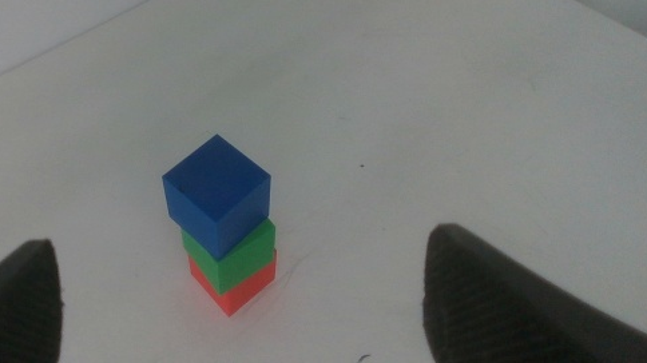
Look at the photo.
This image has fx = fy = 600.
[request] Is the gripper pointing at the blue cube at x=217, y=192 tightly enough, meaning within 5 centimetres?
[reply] no
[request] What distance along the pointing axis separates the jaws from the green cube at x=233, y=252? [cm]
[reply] 24.5 centimetres ahead.
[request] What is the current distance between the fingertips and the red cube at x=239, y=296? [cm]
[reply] Around 36.2 centimetres, I'd say.
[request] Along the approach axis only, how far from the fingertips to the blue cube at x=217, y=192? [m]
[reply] The blue cube at x=217, y=192: 0.234 metres.
